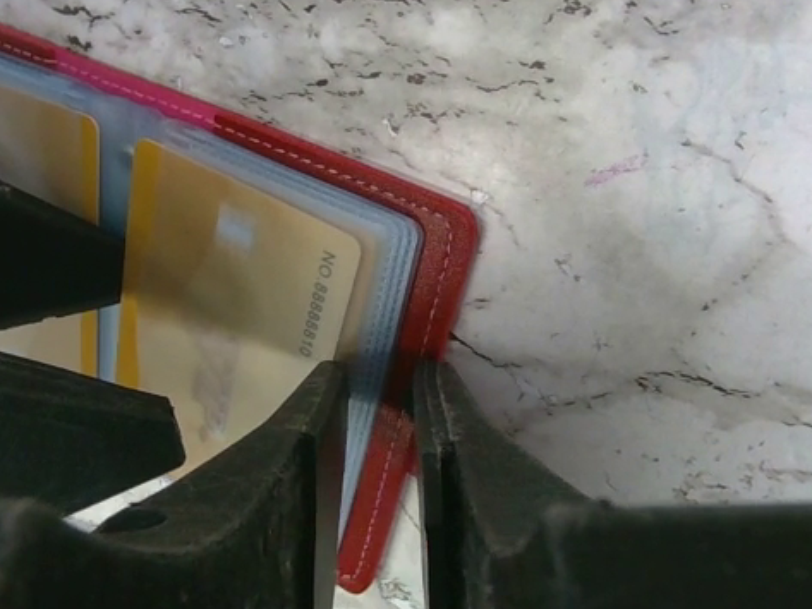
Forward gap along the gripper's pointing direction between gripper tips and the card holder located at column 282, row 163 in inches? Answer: Approx. 1.2 inches
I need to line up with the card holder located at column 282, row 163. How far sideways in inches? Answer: Left: 0.8 inches
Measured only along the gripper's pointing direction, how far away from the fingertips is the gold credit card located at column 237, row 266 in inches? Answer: Approx. 0.9 inches
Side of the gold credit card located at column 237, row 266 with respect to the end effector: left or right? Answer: Left
